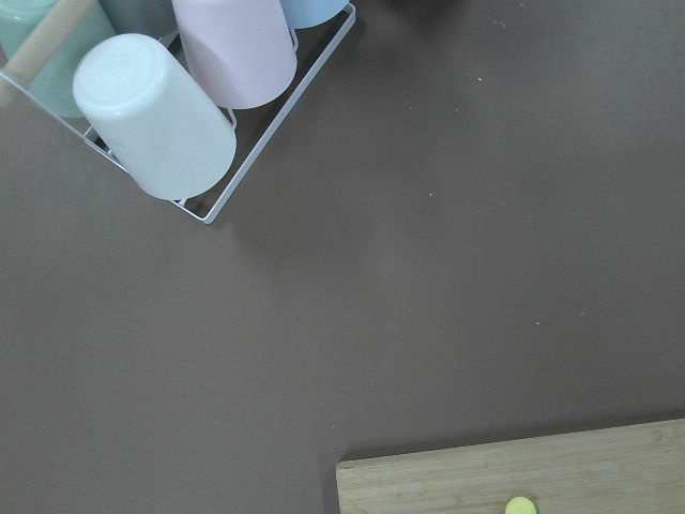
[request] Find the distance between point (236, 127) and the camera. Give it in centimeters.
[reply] 42.8 centimeters, roughly.
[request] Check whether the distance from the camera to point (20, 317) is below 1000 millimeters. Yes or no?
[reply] yes
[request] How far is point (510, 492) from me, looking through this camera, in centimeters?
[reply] Somewhere near 36.2 centimeters.
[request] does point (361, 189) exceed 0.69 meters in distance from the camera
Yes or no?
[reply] no
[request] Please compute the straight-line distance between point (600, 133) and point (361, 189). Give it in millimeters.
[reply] Just about 207 millimeters.
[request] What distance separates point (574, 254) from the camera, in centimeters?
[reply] Depth: 40.3 centimeters.
